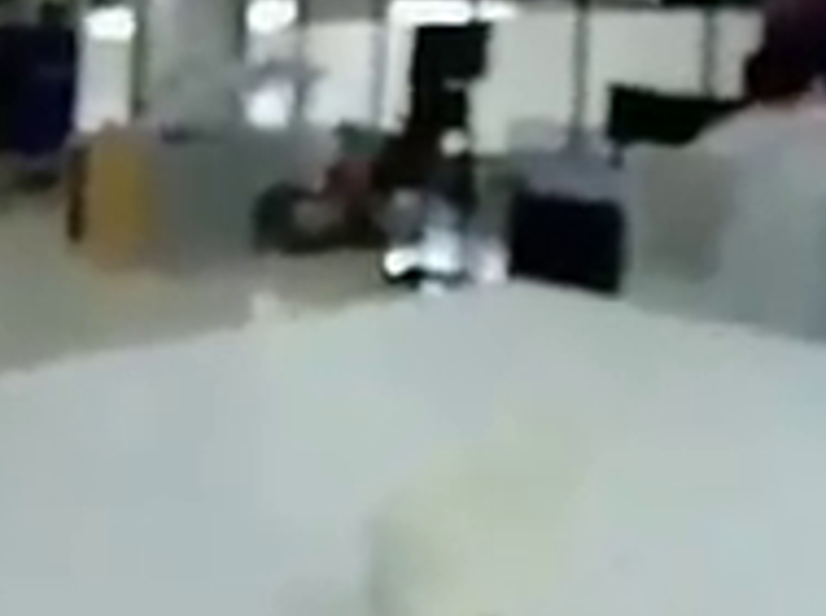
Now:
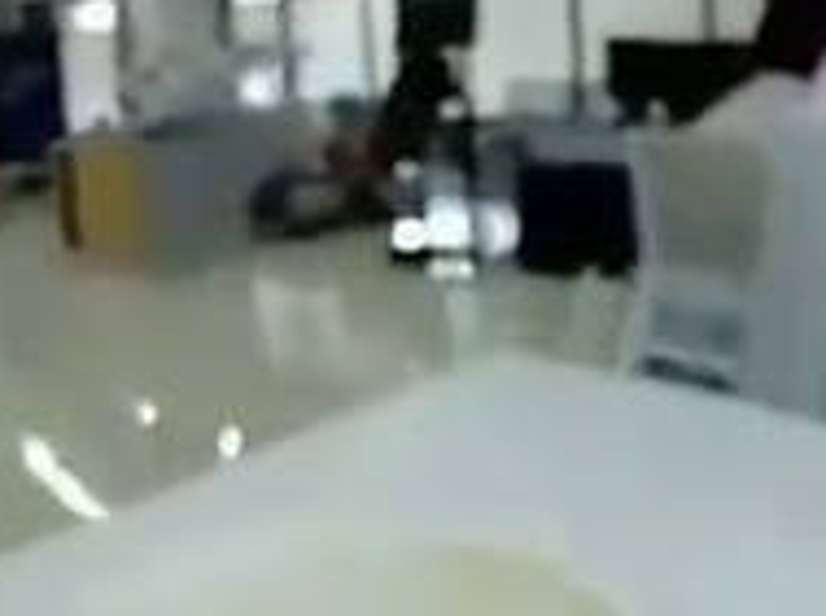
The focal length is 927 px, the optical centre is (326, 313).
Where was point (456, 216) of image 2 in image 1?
[448, 244]
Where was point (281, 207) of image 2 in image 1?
[284, 220]
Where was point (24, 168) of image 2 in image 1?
[32, 162]
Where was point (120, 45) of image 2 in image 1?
[135, 54]
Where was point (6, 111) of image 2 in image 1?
[21, 105]
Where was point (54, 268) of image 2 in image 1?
[60, 255]
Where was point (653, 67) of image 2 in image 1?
[650, 114]
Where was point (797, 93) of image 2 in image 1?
[781, 119]
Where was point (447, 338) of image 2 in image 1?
hidden
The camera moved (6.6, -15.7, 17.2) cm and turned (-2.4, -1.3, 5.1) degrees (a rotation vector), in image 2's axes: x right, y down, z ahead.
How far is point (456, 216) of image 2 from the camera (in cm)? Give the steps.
Same point in image 1: (448, 244)
Lens distortion: small
Without the rotation = (448, 244) rotated by (2.4, 1.3, -5.1) degrees = (462, 193)
Parallax in y = 193 - 216 = -23 px
Pixels from centre = 193 - 313 = -120 px
Depth = (focal length * move down - pixels from centre * move ahead) / parallax = (927 * (-15.7) - (-120) * 17.2) / (-23) = (-14553.9 - (-2064)) / (-23) = -12489.9 / (-23) = 543.0 cm
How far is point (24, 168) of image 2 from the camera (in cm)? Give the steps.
Same point in image 1: (32, 162)
Lens distortion: too large to triangulate
Depth by eye ~ 588.8 cm
